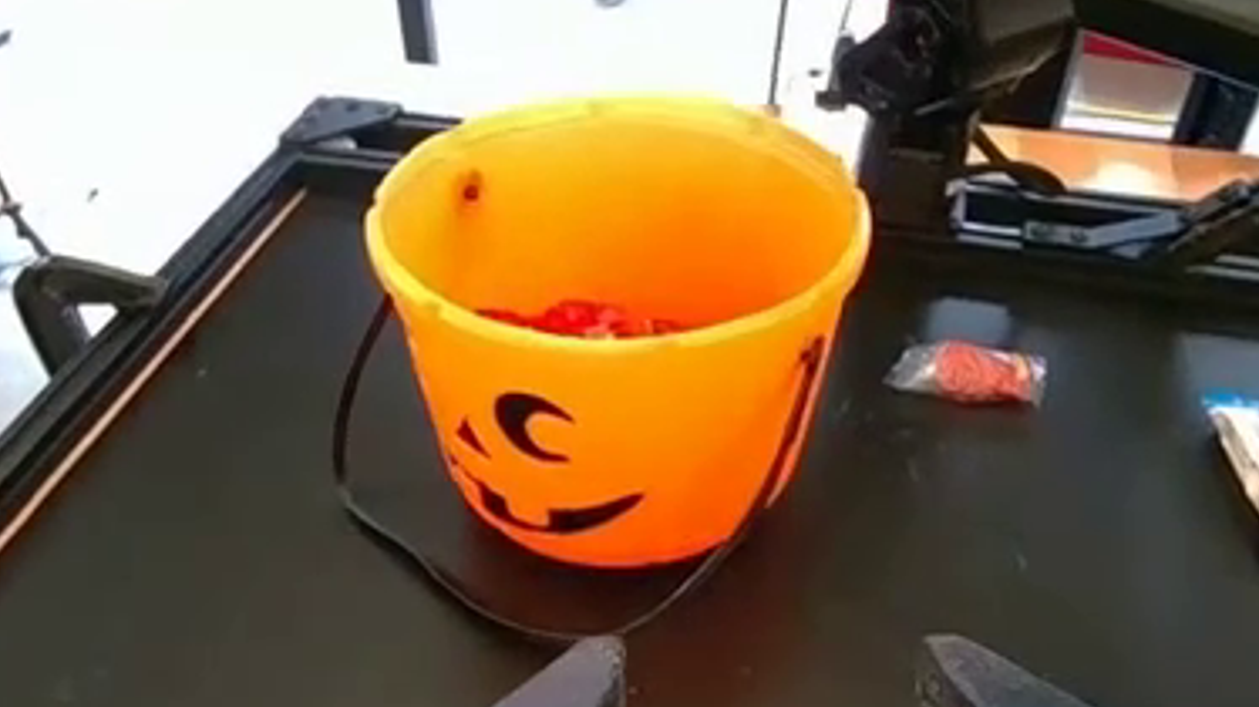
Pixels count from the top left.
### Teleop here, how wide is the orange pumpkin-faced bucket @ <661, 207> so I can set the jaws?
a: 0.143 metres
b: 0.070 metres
a: 0.143 metres

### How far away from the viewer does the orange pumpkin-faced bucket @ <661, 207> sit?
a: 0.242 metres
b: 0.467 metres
b: 0.467 metres

